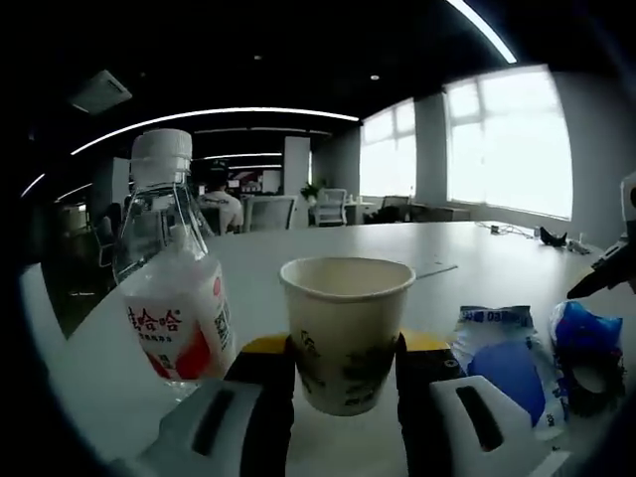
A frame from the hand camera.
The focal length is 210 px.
the point at [255, 303] distance to camera - 0.27 m
farther item, the point at [420, 251] vs the point at [352, 218] - the point at [352, 218]
depth at the point at [195, 133] - 3.69 m
3D distance between the point at [195, 133] and the point at [464, 159] - 5.55 m
the point at [464, 159] z-depth - 2.24 m
the point at [237, 223] distance from viewpoint - 1.90 m
